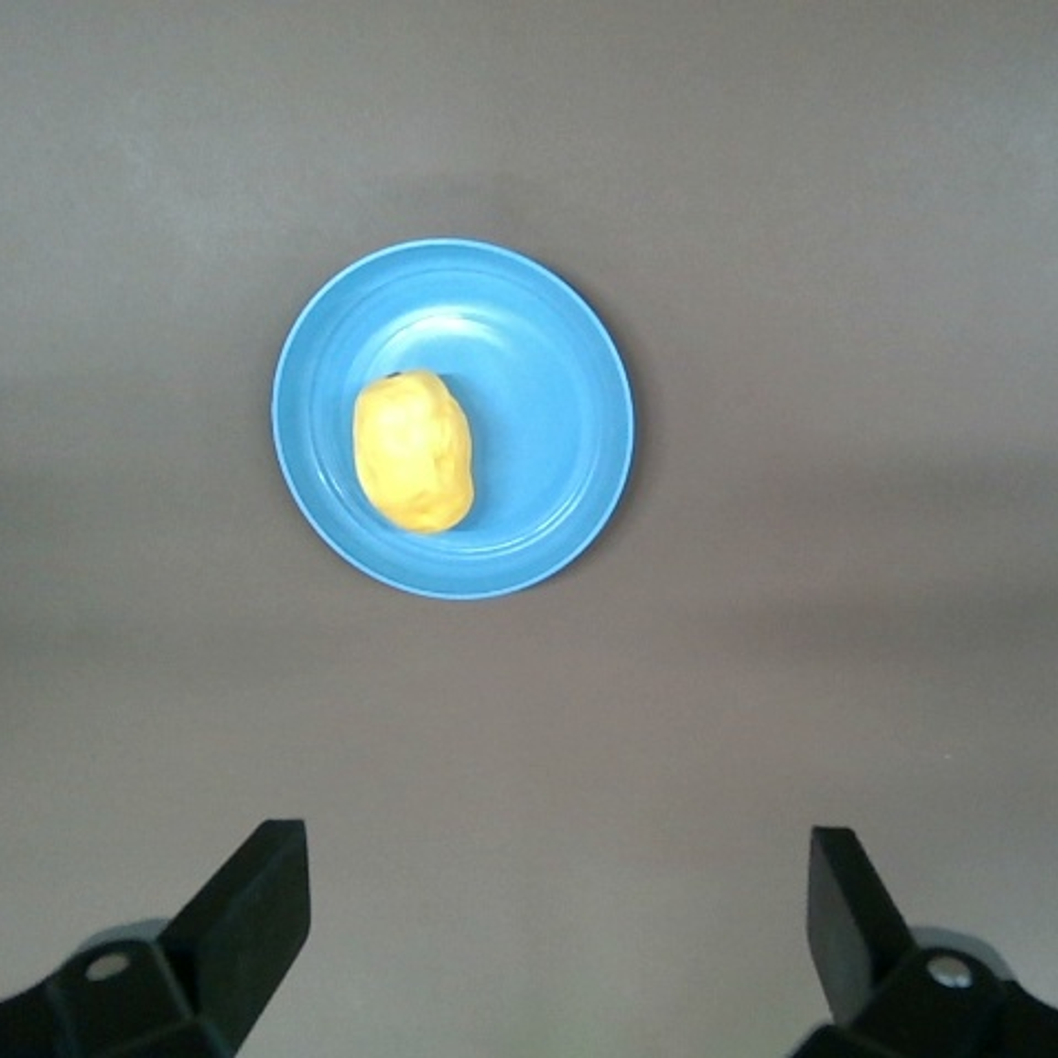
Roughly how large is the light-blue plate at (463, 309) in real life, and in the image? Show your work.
Physical size ≈ 20.0 cm
Edge pixels: (274, 419), (633, 419)
Size in pixels = 633 - 274 = 359 px
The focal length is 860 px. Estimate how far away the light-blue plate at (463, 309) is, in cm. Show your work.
Depth = focal length * physical size / size in pixels = 860 * 20.0 / 359 = 47.9 cm
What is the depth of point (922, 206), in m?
0.459
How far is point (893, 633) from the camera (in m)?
0.520
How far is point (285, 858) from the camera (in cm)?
14.0
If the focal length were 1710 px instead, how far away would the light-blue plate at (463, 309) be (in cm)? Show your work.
Depth = focal length * physical size / size in pixels = 1710 * 20.0 / 359 = 95.3 cm
